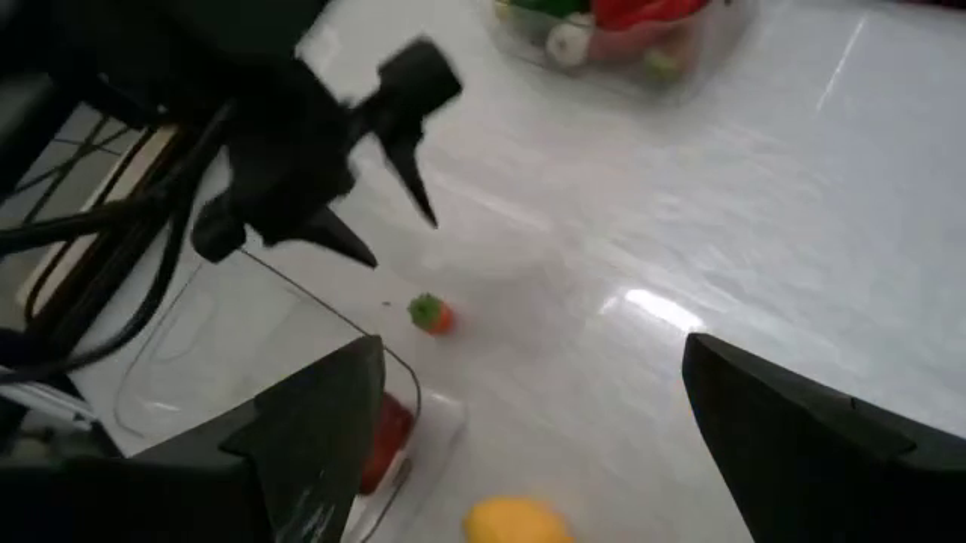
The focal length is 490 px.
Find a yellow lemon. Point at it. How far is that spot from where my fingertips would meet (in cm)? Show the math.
Where the fingertips would meet: at (532, 356), depth ~ 10.9 cm
Yellow lemon: at (504, 519), depth ~ 33.2 cm
Forward = object depth - fingertip depth = 33.2 - 10.9 = 22.3 cm
Right of the fingertips ~ 0.3 cm
Down from the fingertips ~ 15.0 cm
Distance = sqrt(forward**2 + right**2 + down**2) = sqrt(22.3**2 + 0.3**2 + 15.0**2) = 26.9 cm
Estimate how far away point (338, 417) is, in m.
0.083
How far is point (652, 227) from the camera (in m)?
0.412
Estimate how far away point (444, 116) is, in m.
0.540
